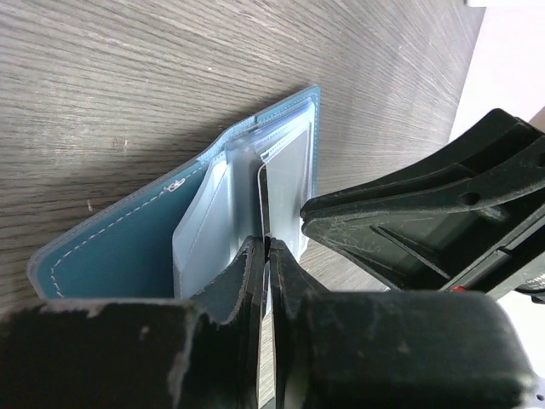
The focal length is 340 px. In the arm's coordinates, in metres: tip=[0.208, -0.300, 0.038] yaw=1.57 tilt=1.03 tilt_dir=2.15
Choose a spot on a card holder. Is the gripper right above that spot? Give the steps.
Card holder: pixel (116, 255)
Spot straight below the gripper: (224, 232)
Offset right in the image ≈ -0.058 m
Offset up in the image ≈ 0.017 m (measured in the arm's xy plane; from this camera angle, the point appears below the landing spot)
Image right, in the arm's axes = (cos(yaw), sin(yaw)) = (cos(1.57), sin(1.57)) = (0.001, 1.000)
Image up, in the arm's axes = (-sin(yaw), cos(yaw)) = (-1.000, 0.001)
Move = offset right × image right + offset up × image up = -0.058 × (0.001, 1.000) + 0.017 × (-1.000, 0.001) = (-0.017, -0.058) m
Target = tip + move = (0.208, -0.300) + (-0.017, -0.058) = (0.191, -0.358) m
Length of the move = √((-0.017)² + (-0.058)²) = 0.060 m
Lined up (within 0.02 m)? 0.060 ≥ 0.02, so no
